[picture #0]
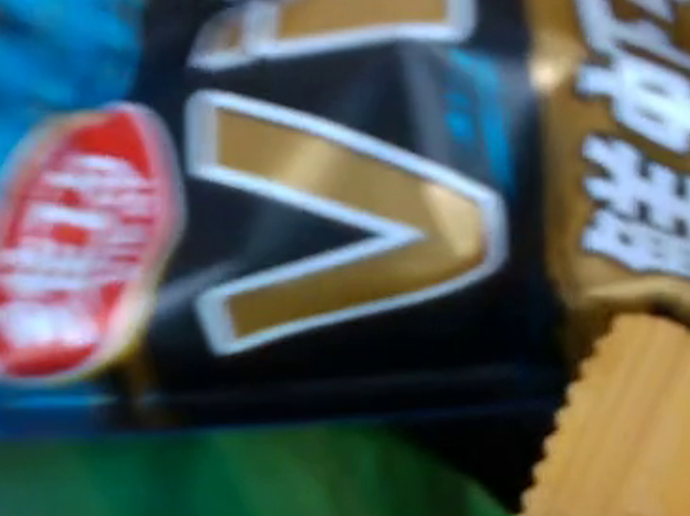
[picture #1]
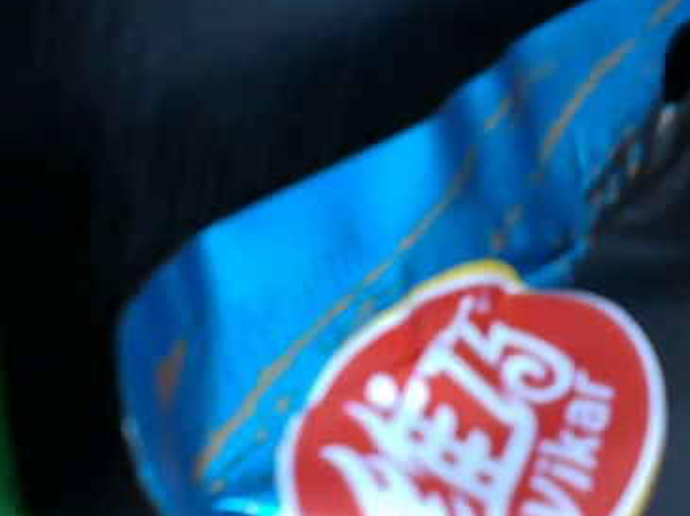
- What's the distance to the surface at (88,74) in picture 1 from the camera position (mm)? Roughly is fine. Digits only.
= 141
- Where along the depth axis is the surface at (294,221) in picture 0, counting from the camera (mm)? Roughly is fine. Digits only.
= 124
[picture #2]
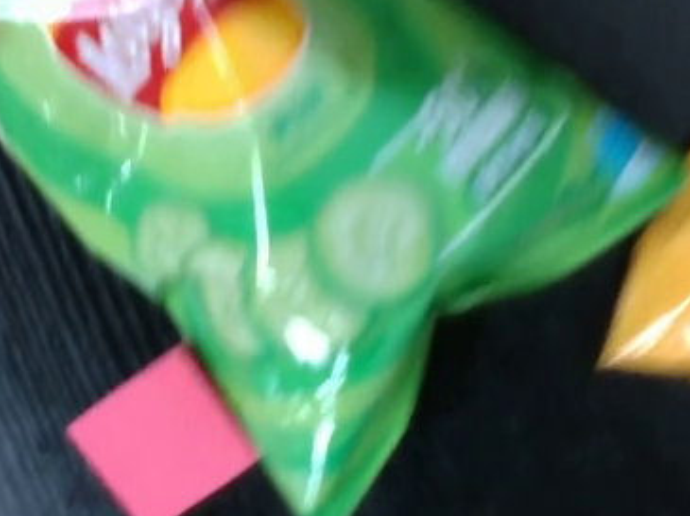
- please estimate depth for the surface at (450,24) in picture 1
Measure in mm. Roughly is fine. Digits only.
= 167
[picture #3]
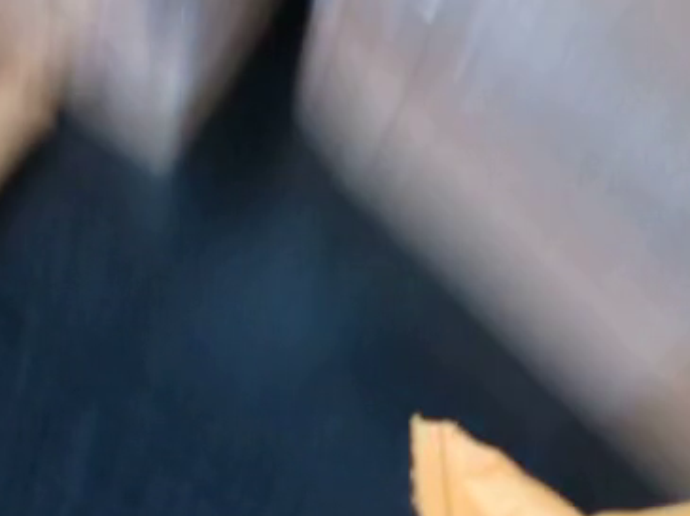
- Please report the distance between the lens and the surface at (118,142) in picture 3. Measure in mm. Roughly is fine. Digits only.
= 335
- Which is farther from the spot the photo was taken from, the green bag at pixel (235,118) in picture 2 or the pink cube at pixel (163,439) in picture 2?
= pink cube
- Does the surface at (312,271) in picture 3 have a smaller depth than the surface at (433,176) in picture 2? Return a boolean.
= false
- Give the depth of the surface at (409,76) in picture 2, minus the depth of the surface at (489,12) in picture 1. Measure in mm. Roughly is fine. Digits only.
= 103
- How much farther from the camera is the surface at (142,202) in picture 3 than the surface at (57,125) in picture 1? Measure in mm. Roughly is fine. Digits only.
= 193
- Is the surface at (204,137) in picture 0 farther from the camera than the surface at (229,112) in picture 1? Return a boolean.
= false
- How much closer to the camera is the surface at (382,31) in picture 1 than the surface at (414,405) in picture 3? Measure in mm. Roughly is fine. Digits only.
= 174
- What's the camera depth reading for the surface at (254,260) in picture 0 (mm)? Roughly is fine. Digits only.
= 123
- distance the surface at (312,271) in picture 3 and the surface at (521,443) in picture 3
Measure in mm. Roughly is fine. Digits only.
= 79
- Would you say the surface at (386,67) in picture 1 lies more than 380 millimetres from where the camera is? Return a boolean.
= false
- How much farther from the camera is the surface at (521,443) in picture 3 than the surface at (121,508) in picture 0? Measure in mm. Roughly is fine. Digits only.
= 210
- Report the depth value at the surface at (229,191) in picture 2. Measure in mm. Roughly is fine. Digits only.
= 264
